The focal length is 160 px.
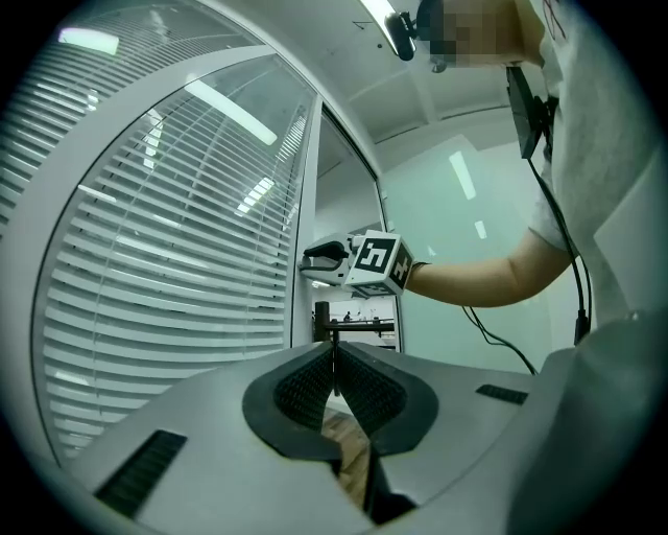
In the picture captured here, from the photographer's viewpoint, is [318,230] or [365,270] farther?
[318,230]

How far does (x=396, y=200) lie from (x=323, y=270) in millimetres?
1259

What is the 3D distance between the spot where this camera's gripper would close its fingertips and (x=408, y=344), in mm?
1077

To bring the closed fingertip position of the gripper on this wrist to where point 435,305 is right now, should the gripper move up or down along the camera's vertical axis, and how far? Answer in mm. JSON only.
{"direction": "down", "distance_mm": 197}

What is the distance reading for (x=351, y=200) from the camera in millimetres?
2414

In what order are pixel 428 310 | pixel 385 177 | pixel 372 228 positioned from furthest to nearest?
1. pixel 372 228
2. pixel 385 177
3. pixel 428 310

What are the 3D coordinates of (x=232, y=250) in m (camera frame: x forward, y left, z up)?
(0.246, 0.180, 0.030)

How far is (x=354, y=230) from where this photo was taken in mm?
2235

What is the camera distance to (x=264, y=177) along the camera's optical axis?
32.0 centimetres

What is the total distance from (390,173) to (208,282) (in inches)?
64.83

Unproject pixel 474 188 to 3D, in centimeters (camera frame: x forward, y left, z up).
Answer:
(86.1, -102.5, 58.0)

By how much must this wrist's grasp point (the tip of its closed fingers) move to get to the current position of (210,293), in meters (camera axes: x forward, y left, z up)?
(0.091, 0.197, 0.014)

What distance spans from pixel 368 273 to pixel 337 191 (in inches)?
109.60

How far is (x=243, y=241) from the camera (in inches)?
10.50

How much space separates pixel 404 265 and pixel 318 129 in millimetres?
731

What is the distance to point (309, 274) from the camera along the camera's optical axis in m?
0.303

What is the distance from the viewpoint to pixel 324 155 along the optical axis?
2.545 m

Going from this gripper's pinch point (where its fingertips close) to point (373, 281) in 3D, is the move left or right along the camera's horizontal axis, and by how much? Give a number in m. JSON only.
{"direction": "right", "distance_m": 0.040}

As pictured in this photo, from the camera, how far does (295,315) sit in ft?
0.968

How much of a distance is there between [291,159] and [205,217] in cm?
31.7

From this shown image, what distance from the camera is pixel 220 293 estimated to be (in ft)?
0.708

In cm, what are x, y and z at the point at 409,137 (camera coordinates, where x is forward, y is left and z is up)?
(208.4, -127.1, 221.6)

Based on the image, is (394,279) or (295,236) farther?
(295,236)

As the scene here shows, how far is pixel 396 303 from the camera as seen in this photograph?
3.465ft

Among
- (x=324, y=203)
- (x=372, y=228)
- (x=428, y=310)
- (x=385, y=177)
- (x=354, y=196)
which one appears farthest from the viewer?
(x=324, y=203)

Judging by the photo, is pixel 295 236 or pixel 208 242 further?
pixel 295 236

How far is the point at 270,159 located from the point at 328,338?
6.845 ft
